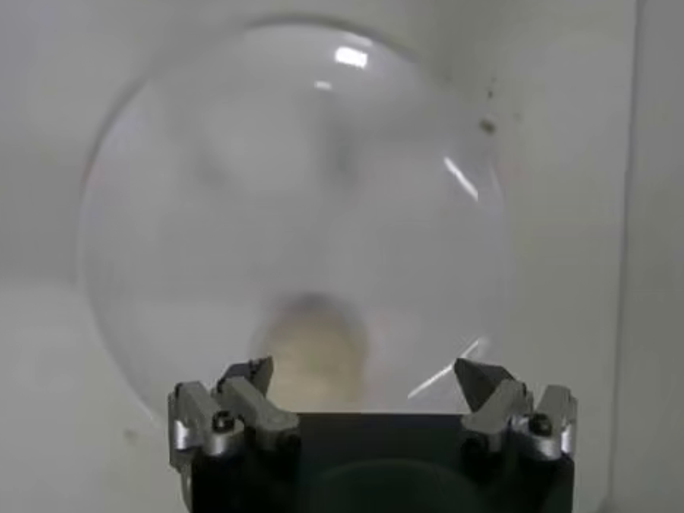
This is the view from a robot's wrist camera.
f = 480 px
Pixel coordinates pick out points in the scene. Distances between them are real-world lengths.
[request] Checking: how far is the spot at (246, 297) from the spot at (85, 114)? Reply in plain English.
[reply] The vector from the spot at (246, 297) to the spot at (85, 114) has a length of 0.175 m.
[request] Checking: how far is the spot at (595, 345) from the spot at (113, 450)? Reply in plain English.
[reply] The vector from the spot at (595, 345) to the spot at (113, 450) has a length of 0.426 m.
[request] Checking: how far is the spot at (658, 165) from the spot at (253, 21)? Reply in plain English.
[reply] The vector from the spot at (658, 165) to the spot at (253, 21) has a length of 0.398 m.
